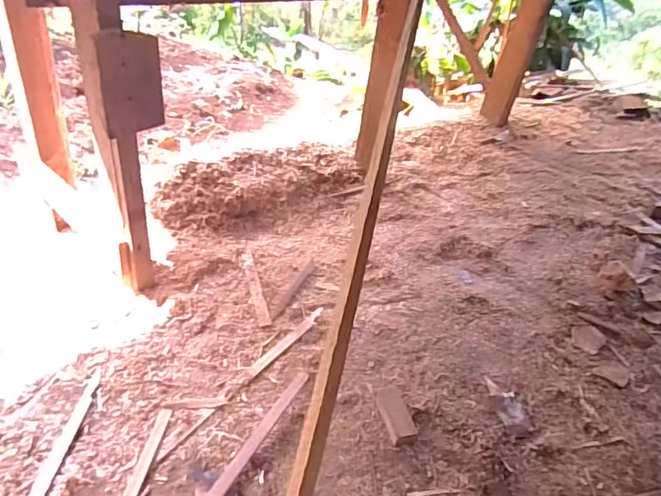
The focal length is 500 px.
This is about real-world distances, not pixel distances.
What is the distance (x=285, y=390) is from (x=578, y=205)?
1239 millimetres

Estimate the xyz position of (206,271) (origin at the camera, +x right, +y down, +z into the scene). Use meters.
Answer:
(-0.304, 0.058, 1.225)

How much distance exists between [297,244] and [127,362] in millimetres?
570

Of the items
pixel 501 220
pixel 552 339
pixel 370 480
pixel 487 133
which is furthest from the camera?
pixel 487 133

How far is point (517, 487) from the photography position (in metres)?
0.86

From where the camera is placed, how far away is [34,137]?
1361 mm

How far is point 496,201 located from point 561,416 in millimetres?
881

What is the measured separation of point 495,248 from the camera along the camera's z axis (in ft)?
4.88

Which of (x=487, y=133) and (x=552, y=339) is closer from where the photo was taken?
(x=552, y=339)

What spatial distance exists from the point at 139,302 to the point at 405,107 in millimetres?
1652

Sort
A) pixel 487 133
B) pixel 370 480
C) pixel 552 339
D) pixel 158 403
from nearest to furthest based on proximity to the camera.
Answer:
pixel 370 480, pixel 158 403, pixel 552 339, pixel 487 133

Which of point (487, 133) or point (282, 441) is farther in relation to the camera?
point (487, 133)

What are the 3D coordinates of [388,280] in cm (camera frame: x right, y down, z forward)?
(15.4, 8.5, 131.9)

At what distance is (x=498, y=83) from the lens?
2.06 m

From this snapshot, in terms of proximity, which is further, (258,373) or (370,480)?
(258,373)

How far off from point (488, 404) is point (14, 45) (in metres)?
1.40

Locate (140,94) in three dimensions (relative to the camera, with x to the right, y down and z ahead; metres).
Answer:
(-0.352, -0.286, 0.927)

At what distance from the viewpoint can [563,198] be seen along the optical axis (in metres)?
1.73

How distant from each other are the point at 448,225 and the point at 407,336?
558mm

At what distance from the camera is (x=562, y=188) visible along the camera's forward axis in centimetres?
179.1

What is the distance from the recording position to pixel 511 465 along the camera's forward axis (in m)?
0.90

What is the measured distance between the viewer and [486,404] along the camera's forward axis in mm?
1002

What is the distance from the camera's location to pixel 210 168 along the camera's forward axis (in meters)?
1.39
